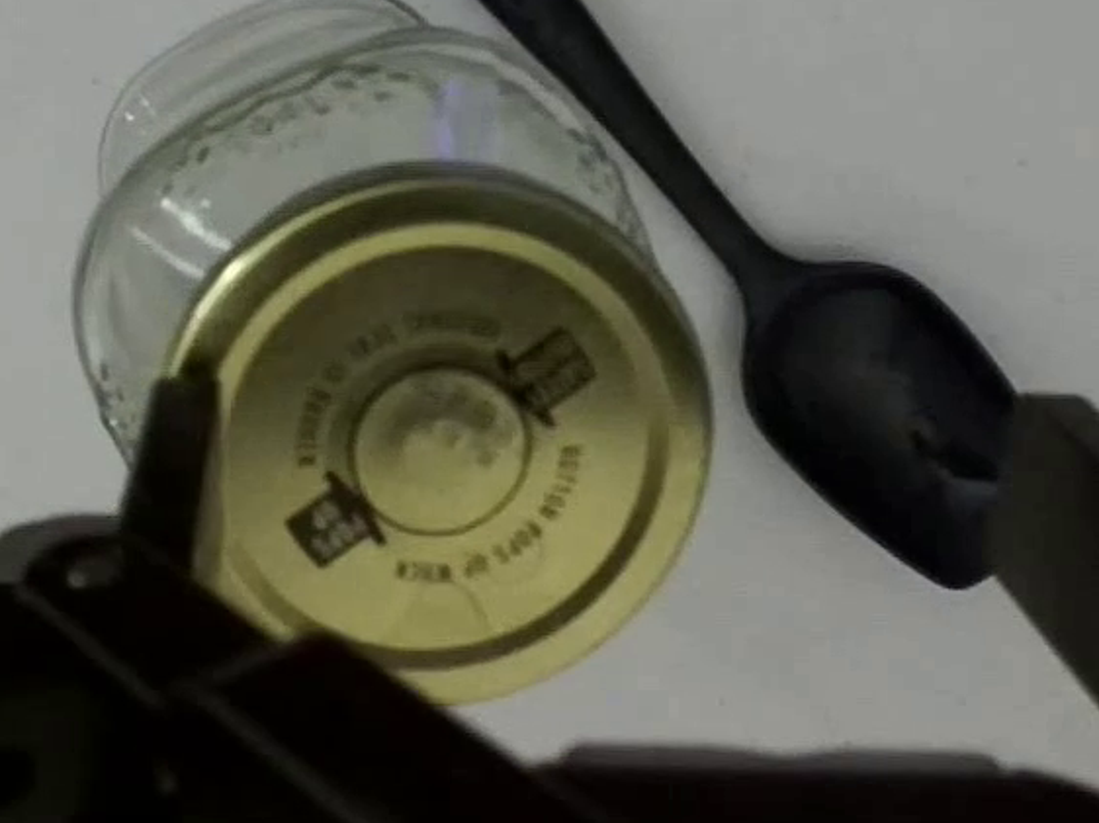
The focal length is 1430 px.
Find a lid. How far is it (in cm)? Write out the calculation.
Position in the image: (439, 339)
Edge pixels: (189, 315), (689, 528)
Span in the image = √((689 − 189)² + (528 − 315)²) = 543 px
Actual span ≈ 6.6 cm
Depth = focal length × actual span ÷ span in the image = 1430 × 6.6 ÷ 543 = 17.4 cm
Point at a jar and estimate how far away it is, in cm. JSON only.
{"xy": [368, 251], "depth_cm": 16.2}
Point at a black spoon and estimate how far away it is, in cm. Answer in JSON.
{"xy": [880, 397], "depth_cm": 33.7}
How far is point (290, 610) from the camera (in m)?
0.172
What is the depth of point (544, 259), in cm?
16.3
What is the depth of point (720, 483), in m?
0.370
